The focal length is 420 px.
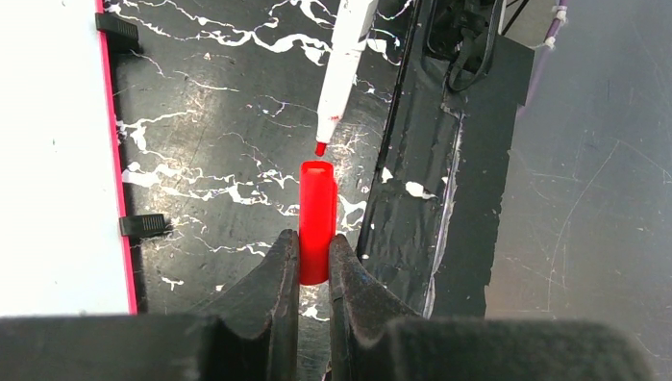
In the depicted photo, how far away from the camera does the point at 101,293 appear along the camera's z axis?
0.253 m

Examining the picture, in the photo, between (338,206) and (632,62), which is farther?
(632,62)

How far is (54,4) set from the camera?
0.263m

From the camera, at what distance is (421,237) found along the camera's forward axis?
36.2cm

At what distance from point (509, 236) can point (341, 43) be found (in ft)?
1.057

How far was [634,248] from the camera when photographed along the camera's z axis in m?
0.421

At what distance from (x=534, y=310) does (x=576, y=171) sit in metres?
0.145

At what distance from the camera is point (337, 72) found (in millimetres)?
118

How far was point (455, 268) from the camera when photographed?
365 millimetres

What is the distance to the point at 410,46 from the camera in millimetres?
391

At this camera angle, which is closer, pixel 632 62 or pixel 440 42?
pixel 440 42

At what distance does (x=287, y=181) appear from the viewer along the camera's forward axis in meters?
0.340

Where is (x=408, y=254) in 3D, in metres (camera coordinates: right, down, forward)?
(0.061, 0.054, 0.357)

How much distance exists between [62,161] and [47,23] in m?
0.090

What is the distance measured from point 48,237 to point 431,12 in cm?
36.3

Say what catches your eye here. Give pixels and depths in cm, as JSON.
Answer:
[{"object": "short red plastic cap", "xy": [316, 214], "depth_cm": 13.6}]

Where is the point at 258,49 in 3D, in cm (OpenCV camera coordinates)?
(-6.7, -12.0, 35.1)

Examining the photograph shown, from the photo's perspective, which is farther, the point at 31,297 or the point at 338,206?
the point at 338,206
